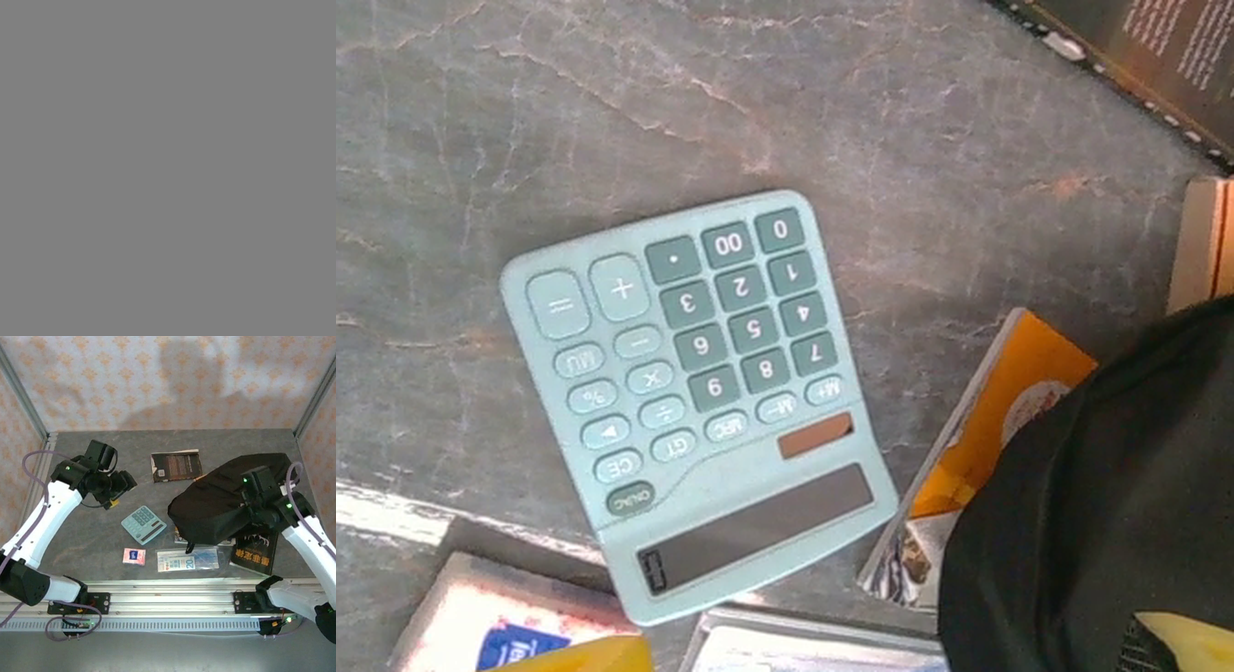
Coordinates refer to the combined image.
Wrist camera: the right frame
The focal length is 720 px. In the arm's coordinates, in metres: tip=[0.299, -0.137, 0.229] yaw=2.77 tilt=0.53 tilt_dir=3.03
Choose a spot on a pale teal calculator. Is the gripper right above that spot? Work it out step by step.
Pale teal calculator: at (705, 405)
Going straight down, the gripper lands at: (617, 335)
Gap right in the image ≈ 0.028 m
Gap up in the image ≈ -0.031 m
Image right, in the arm's axes = (cos(yaw), sin(yaw)) = (cos(2.77), sin(2.77)) = (-0.932, 0.363)
Image up, in the arm's axes = (-sin(yaw), cos(yaw)) = (-0.363, -0.932)
Move = gap right * image right + gap up * image up = 0.028 * (-0.932, 0.363) + (-0.031) * (-0.363, -0.932) = (-0.015, 0.039) m
Goal = tip + move = (0.299, -0.137) + (-0.015, 0.039) = (0.284, -0.098) m
Length of the move = sqrt((-0.015)^2 + 0.039^2) = 0.042 m
Lined up (within 0.02 m)? 0.042 >= 0.02, so no
